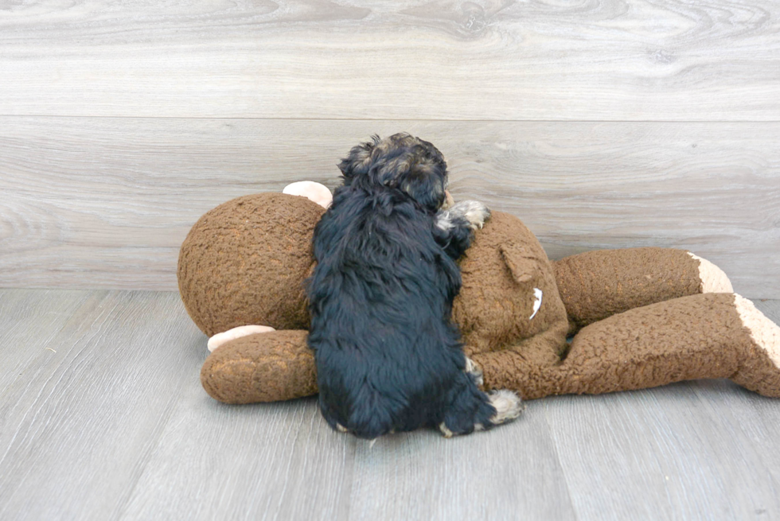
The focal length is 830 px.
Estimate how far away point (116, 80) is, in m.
0.994
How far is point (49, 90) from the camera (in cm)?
100.6
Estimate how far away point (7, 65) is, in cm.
99.8
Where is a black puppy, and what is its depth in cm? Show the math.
Pixel: (394, 298)
Edges: (384, 138), (406, 429)
Apparent size = sqrt((406 - 384)**2 + (429 - 138)**2) = 292 px
Actual size ~ 28.0 cm
Distance from the camera = focal length * actual size / apparent size = 830 * 28.0 / 292 = 79.6 cm
